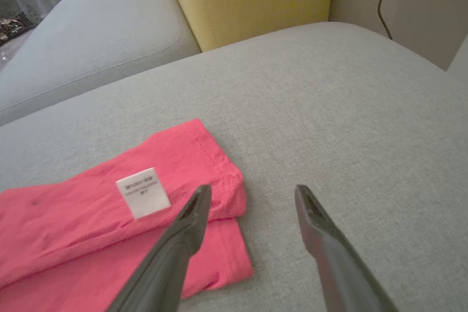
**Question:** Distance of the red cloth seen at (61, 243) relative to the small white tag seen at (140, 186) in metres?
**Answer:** 0.075 m

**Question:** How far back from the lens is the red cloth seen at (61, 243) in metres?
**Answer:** 0.154 m

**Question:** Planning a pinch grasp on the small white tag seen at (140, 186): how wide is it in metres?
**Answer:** 0.027 m

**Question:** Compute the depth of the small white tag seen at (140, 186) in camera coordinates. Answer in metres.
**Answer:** 0.151 m

